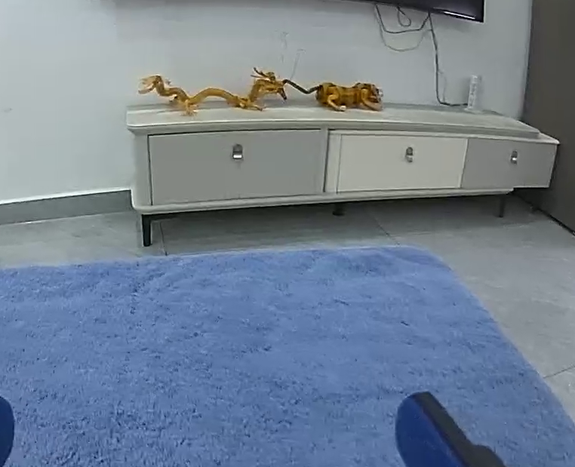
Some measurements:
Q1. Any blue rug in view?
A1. yes

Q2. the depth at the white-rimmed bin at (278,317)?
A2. no white-rimmed bin in this image

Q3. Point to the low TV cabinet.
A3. (331,163)

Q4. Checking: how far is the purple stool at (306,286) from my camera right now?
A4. purple stool not found

